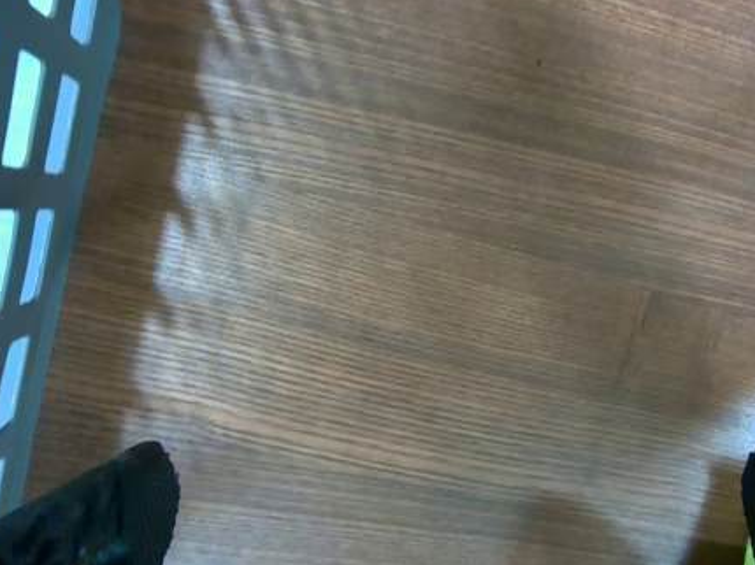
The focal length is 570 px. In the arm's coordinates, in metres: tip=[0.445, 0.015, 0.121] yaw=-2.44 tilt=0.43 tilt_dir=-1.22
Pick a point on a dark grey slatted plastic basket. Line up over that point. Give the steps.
Dark grey slatted plastic basket: at (11, 21)
Going straight down, the gripper lands at: (407, 338)
Error right in the image: about -0.098 m
Error up in the image: about 0.090 m
Image right, in the arm's axes = (cos(yaw), sin(yaw)) = (cos(-2.44), sin(-2.44)) = (-0.764, -0.645)
Image up, in the arm's axes = (-sin(yaw), cos(yaw)) = (0.645, -0.764)
Move = error right * image right + error up * image up = -0.098 * (-0.764, -0.645) + 0.090 * (0.645, -0.764) = (0.133, -0.006) m
New position = tip + move = (0.445, 0.015) + (0.133, -0.006) = (0.578, 0.009) m
Distance to move = sqrt(0.133^2 + (-0.006)^2) = 0.133 m
Lined up before the move (within 0.02 m)? 0.133 >= 0.02, so no
